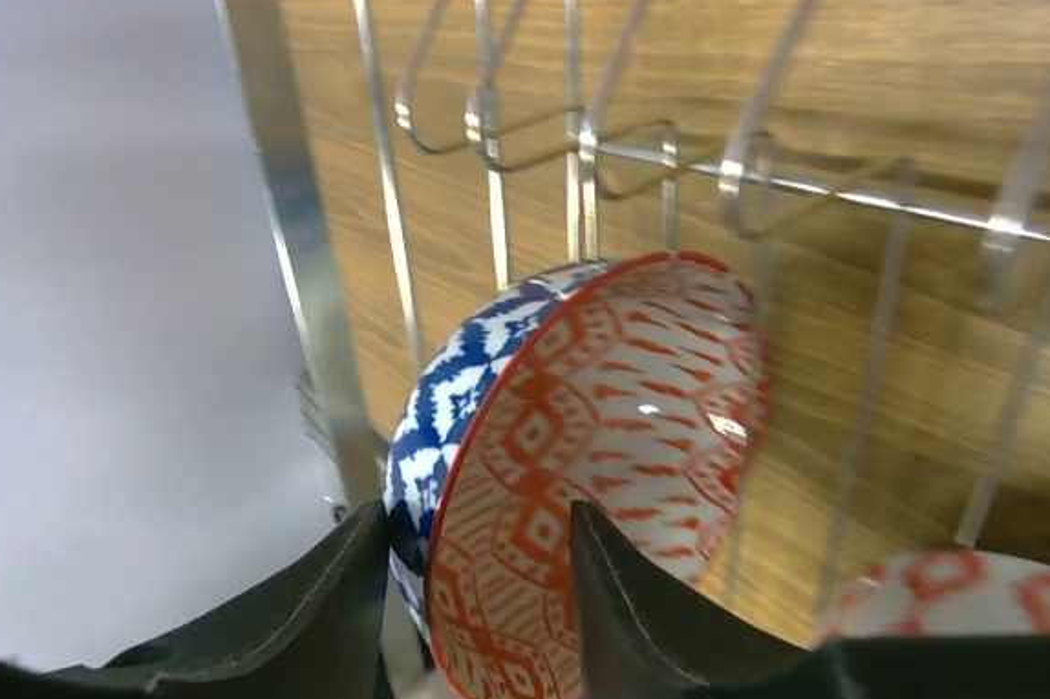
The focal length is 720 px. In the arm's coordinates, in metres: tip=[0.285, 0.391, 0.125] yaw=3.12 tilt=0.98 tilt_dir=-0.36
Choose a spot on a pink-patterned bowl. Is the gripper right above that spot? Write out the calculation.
Pink-patterned bowl: pixel (624, 408)
Spot straight below the gripper: (541, 488)
Gap right in the image ≈ 0.001 m
Gap up in the image ≈ 0.012 m
Image right, in the arm's axes = (cos(yaw), sin(yaw)) = (cos(3.12), sin(3.12)) = (-1.000, 0.022)
Image up, in the arm's axes = (-sin(yaw), cos(yaw)) = (-0.022, -1.000)
Move = gap right * image right + gap up * image up = 0.001 * (-1.000, 0.022) + 0.012 * (-0.022, -1.000) = (-0.001, -0.012) m
Target = tip + move = (0.285, 0.391) + (-0.001, -0.012) = (0.284, 0.379) m
Length of the move = sqrt((-0.001)^2 + (-0.012)^2) = 0.012 m
Lined up (within 0.02 m)? 0.012 < 0.02, so yes
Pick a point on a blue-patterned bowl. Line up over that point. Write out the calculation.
Blue-patterned bowl: pixel (454, 383)
Spot straight below the gripper: (541, 488)
Gap right in the image ≈ -0.011 m
Gap up in the image ≈ 0.027 m
Image right, in the arm's axes = (cos(yaw), sin(yaw)) = (cos(3.12), sin(3.12)) = (-1.000, 0.022)
Image up, in the arm's axes = (-sin(yaw), cos(yaw)) = (-0.022, -1.000)
Move = gap right * image right + gap up * image up = -0.011 * (-1.000, 0.022) + 0.027 * (-0.022, -1.000) = (0.010, -0.027) m
Target = tip + move = (0.285, 0.391) + (0.010, -0.027) = (0.295, 0.364) m
Length of the move = sqrt(0.010^2 + (-0.027)^2) = 0.029 m
Lined up already (within 0.02 m)? 0.029 >= 0.02, so no
